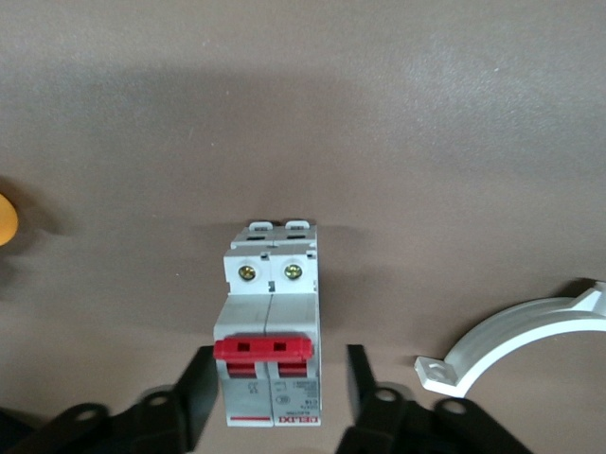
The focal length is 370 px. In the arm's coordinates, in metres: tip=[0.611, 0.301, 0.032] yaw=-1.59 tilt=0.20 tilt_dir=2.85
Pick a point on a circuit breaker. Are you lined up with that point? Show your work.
Circuit breaker: at (269, 332)
Where the gripper would land: (281, 361)
Gap right in the image ≈ 0.001 m
Gap up in the image ≈ 0.038 m
Image right, in the arm's axes = (cos(yaw), sin(yaw)) = (cos(-1.59), sin(-1.59)) = (-0.019, -1.000)
Image up, in the arm's axes = (-sin(yaw), cos(yaw)) = (1.000, -0.019)
Move = gap right · image right + gap up · image up = 0.001 · (-0.019, -1.000) + 0.038 · (1.000, -0.019) = (0.038, -0.002) m
Target = tip + move = (0.611, 0.301) + (0.038, -0.002) = (0.649, 0.299) m
Length of the move = √(0.038² + (-0.002)²) = 0.038 m
Lined up (within 0.02 m)? 0.038 ≥ 0.02, so no
